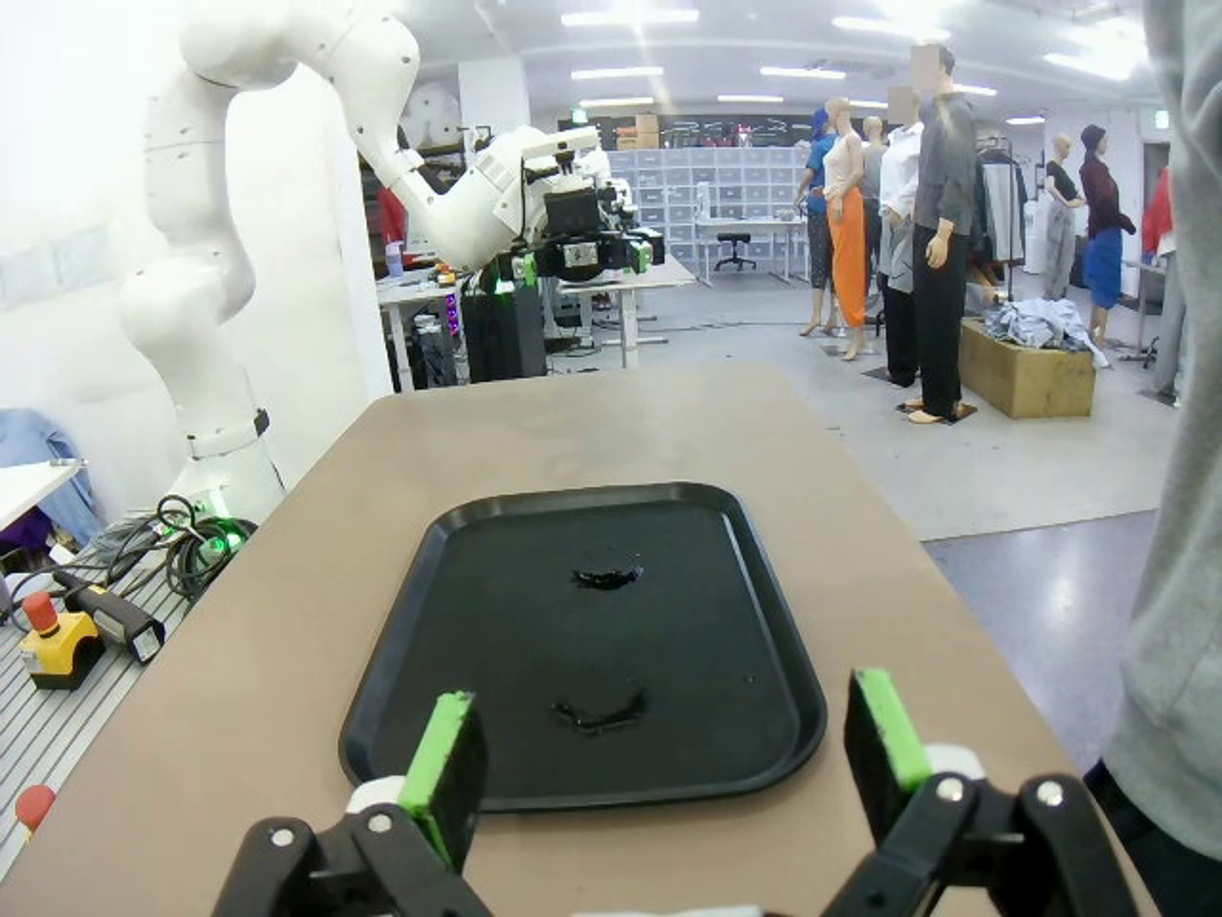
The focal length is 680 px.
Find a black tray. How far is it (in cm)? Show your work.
Position in the image: (690, 650)
Edge pixels: (368, 667), (796, 631)
Span in the image = √((796 - 368)² + (667 - 631)²) = 430 px
Real span ≈ 26.7 cm
Distance = focal length · real span / span in the image = 680 · 26.7 / 430 = 42.2 cm
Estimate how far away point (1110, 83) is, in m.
4.175
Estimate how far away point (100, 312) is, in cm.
171.6
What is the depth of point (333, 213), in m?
1.680
